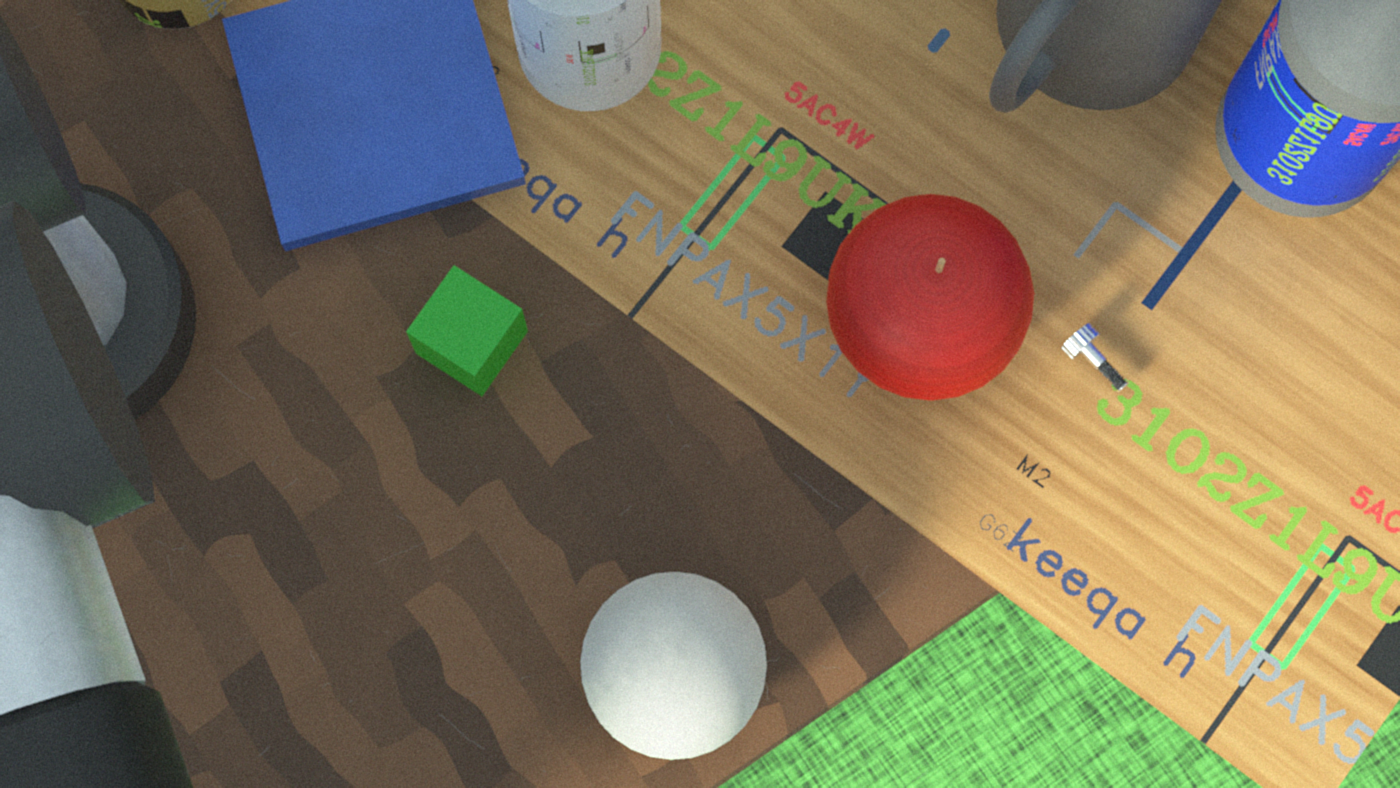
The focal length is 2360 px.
pixel (481,102) range from camera (centimeters) = 92.4
lens-to-bolt near (1093,355) distance (centimeters) = 89.8
Euclidean the tile near (370,111)–the mug near (1095,49) (centimeters) = 28.1
camera depth of pixel (828,714) (centimeters) = 152.1
